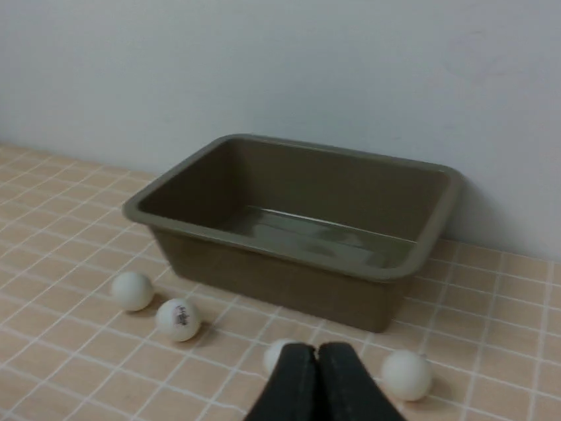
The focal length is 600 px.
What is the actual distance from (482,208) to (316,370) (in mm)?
601

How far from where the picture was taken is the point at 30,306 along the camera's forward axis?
61.3 cm

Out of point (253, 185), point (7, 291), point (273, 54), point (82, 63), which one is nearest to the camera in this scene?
point (7, 291)

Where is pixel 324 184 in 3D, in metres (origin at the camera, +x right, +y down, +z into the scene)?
(0.053, -0.031, 0.716)

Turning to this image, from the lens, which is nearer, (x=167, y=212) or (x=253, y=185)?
(x=167, y=212)

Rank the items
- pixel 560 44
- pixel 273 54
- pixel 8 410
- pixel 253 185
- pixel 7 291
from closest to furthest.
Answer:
pixel 8 410
pixel 560 44
pixel 7 291
pixel 273 54
pixel 253 185

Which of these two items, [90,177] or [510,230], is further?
[90,177]

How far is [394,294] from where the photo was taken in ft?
1.709

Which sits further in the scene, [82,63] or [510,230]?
[82,63]

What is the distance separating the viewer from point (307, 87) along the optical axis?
2.268 ft

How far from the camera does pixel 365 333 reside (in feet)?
1.814

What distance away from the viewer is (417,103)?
0.639m

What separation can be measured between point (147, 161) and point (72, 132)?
0.136 meters

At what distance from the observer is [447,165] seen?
657 millimetres

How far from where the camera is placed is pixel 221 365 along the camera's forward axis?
20.65 inches

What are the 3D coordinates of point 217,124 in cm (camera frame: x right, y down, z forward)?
(-8.1, -11.1, 78.0)

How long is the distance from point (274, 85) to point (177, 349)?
33.1 centimetres

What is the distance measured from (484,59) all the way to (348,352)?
0.539 meters

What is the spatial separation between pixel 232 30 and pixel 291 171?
0.579 ft

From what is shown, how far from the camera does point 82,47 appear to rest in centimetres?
82.4

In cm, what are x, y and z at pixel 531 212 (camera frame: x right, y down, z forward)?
(26.8, 0.2, 63.6)

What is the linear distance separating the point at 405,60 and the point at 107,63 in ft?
1.341

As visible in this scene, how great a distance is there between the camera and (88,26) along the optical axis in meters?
0.799
